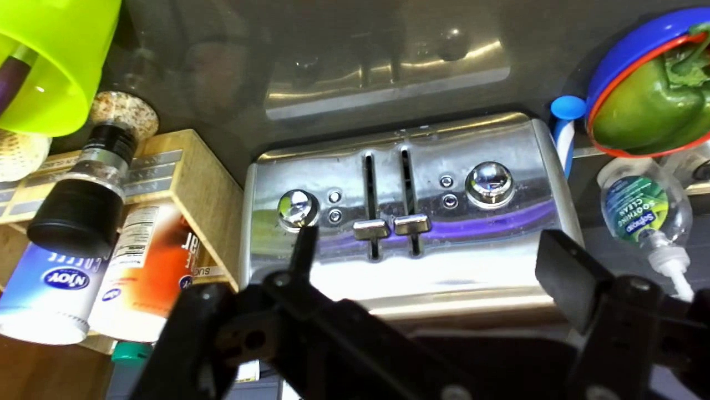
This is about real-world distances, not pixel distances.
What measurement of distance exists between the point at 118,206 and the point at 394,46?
0.891 feet

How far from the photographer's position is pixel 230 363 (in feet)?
0.35

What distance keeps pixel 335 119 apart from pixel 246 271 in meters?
0.17

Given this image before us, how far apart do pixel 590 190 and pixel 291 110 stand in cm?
38.7

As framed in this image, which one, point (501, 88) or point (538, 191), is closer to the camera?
point (538, 191)

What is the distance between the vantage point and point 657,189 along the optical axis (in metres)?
0.42

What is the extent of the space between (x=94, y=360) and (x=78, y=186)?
405mm

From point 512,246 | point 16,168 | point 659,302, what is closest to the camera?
point 659,302

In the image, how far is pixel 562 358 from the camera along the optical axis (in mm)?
89

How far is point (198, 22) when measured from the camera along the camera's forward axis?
32.9 cm

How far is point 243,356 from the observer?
11.4 cm

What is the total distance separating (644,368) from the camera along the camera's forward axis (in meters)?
0.08

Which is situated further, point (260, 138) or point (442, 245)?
point (260, 138)

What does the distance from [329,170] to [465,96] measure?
149mm

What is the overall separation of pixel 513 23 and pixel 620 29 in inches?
3.50

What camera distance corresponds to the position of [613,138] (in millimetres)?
338

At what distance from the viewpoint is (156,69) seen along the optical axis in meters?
0.36

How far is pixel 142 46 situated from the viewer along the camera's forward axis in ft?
1.14

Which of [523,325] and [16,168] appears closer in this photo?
[523,325]

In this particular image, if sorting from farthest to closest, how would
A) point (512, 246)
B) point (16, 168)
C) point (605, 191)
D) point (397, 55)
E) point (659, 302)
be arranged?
1. point (605, 191)
2. point (16, 168)
3. point (397, 55)
4. point (512, 246)
5. point (659, 302)

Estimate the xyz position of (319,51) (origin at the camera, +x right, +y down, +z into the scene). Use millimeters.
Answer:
(-32, -128, 350)

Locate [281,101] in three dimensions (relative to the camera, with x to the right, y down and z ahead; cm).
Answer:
(-7.2, -9.6, 39.4)

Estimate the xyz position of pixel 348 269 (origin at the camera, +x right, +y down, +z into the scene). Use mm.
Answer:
(-7, 57, 340)
